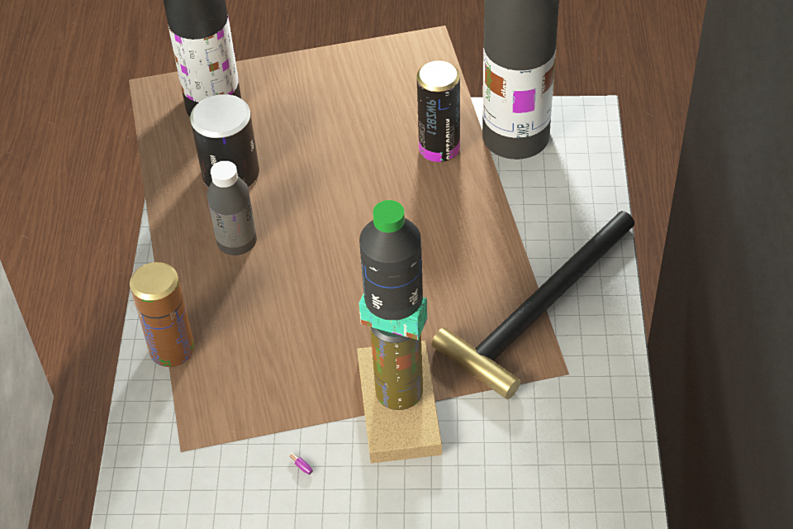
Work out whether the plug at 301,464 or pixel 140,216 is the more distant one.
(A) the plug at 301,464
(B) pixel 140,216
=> (B) pixel 140,216
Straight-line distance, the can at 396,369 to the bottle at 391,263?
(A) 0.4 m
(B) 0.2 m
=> (B) 0.2 m
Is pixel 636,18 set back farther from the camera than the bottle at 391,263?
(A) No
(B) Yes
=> (B) Yes
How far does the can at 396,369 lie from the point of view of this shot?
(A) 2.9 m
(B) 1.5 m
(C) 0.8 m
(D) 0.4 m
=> (B) 1.5 m
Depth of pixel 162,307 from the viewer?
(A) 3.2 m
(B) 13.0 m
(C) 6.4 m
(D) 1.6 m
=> (D) 1.6 m
